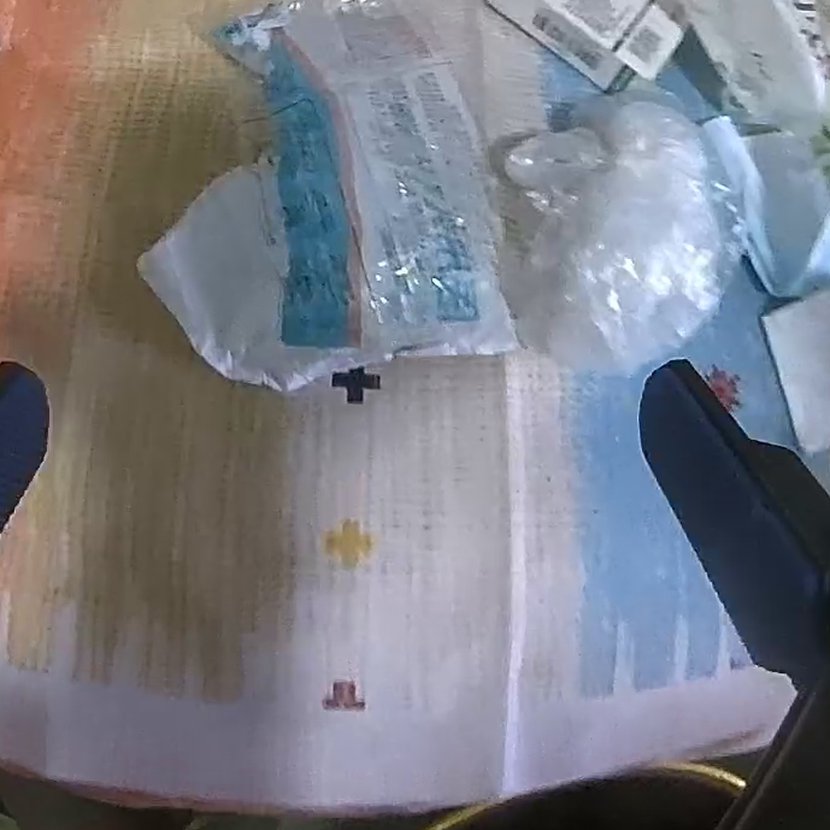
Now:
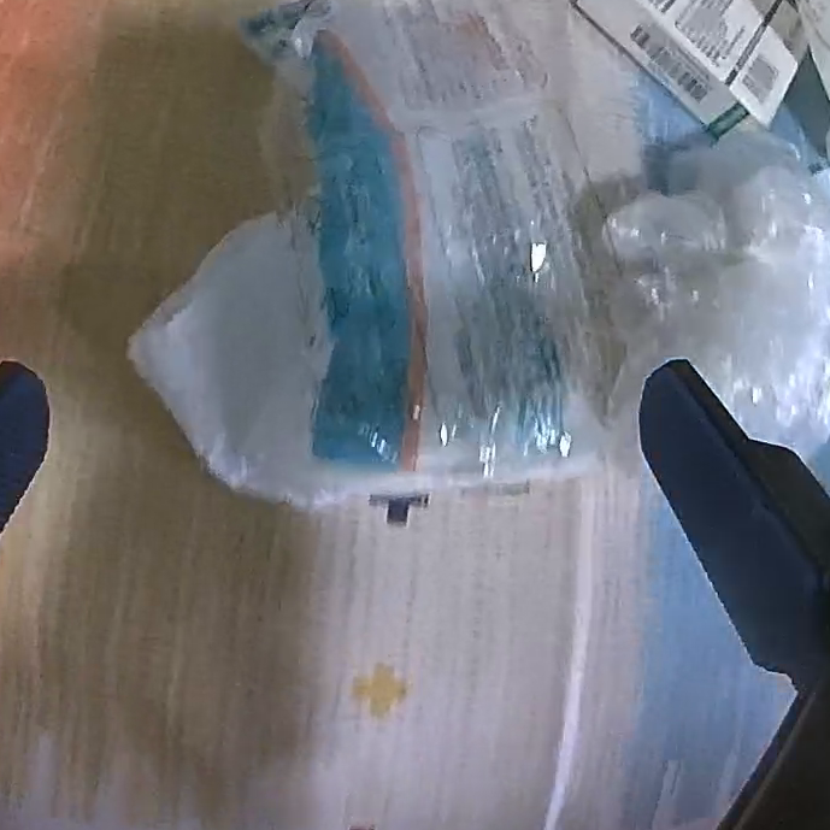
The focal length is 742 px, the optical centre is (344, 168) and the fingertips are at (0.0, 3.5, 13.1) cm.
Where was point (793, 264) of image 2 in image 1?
[656, 168]
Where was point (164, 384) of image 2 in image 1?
[166, 293]
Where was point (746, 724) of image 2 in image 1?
[689, 589]
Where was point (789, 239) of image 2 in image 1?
[653, 151]
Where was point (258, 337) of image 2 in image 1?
[236, 253]
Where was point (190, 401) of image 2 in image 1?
[187, 306]
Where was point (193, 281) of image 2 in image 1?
[185, 217]
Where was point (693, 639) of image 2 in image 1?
[625, 510]
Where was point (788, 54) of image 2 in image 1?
[673, 25]
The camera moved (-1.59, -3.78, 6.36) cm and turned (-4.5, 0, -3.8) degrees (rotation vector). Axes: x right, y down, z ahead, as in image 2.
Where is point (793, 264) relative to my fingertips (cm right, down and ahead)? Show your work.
Same point in image 1: (656, 168)
Lens distortion: too large to triangulate
Estimated depth ≈ 17.7 cm
Right of the camera ≈ 12.4 cm
Down from the camera ≈ 2.6 cm
Offset = (right, down, depth) − fingertips = (12.4, 2.6, 17.7) − (0.0, 3.5, 13.1) = (12.4, -0.9, 4.6) cm
Between the fingers? no
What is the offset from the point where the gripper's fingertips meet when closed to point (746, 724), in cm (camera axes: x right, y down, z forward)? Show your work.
Same point in image 1: (689, 589)
Lens distortion: too large to triangulate
Estimated depth ≈ 16.6 cm
Right of the camera ≈ 13.3 cm
Down from the camera ≈ 18.4 cm
Offset = (right, down, depth) − fingertips = (13.3, 18.4, 16.6) − (0.0, 3.5, 13.1) = (13.3, 14.9, 3.5) cm
Between the fingers? no
